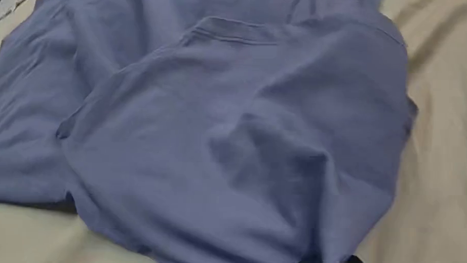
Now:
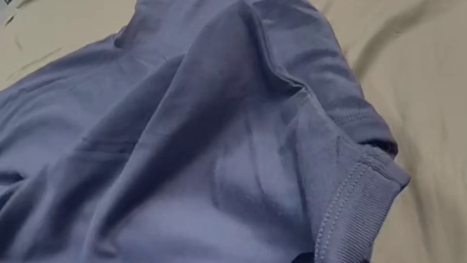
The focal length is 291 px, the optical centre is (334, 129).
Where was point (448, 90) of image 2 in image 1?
out of view
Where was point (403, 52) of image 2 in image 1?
out of view
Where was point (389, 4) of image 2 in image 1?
out of view
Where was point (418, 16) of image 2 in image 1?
out of view
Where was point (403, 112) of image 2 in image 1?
out of view
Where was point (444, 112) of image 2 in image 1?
out of view
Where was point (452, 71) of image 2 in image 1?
out of view
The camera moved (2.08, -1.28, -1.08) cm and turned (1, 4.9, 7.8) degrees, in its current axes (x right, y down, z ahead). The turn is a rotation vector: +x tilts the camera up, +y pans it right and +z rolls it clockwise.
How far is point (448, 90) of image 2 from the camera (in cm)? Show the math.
Match in image 1: out of view, so can't triangulate
Depth by eye ≈ 18.9 cm
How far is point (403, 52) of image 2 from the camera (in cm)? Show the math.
Match in image 1: out of view, so can't triangulate
Depth by eye ≈ 21.0 cm
